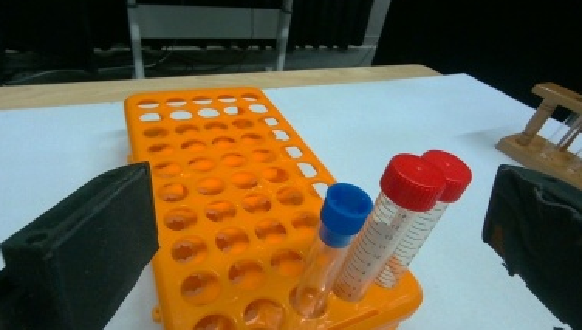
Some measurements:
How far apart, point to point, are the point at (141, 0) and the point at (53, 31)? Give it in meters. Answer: 0.44 m
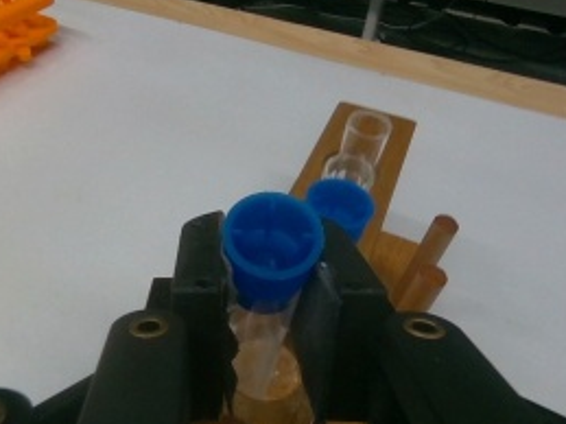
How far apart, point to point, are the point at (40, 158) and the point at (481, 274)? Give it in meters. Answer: 0.28 m
